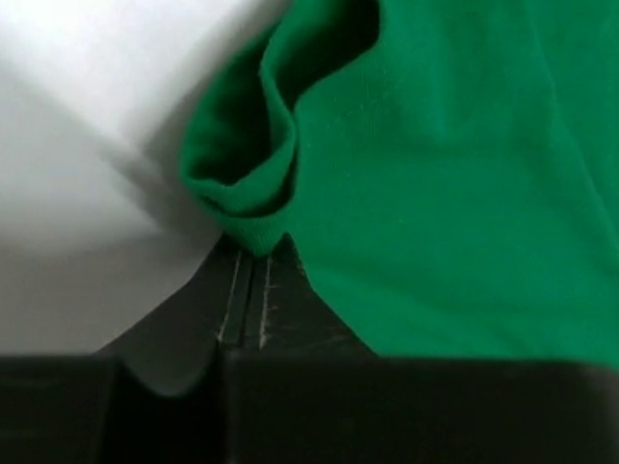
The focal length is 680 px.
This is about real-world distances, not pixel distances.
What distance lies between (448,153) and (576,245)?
0.276 feet

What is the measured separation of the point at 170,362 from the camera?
7.7 cm

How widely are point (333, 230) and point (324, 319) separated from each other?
2.85 inches

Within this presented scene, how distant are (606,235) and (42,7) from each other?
8.08 inches

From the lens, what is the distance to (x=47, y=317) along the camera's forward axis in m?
0.131

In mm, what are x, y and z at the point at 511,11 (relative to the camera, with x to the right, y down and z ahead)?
(51, -56, 167)

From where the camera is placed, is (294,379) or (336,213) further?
(336,213)

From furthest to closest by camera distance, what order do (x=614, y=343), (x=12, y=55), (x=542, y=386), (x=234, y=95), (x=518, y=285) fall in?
(x=614, y=343) → (x=518, y=285) → (x=234, y=95) → (x=12, y=55) → (x=542, y=386)

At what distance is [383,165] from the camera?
165 millimetres

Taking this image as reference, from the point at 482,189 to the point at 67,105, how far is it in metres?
0.120

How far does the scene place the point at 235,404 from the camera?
0.041 m

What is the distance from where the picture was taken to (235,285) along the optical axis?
10.9cm

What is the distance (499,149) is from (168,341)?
131mm

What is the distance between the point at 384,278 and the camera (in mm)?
184

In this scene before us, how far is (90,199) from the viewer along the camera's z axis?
4.95 inches

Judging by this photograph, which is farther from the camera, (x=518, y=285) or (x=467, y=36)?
(x=518, y=285)

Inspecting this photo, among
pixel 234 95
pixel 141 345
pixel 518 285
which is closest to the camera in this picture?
pixel 141 345

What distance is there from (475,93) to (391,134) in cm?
2.9

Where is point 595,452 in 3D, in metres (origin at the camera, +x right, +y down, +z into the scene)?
(0.013, 0.010, 0.032)

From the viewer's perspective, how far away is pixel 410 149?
0.167m

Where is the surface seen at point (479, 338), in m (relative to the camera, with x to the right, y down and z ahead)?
(0.055, 0.034, 0.223)

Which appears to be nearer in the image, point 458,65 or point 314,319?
point 314,319

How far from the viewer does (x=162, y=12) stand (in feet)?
0.385
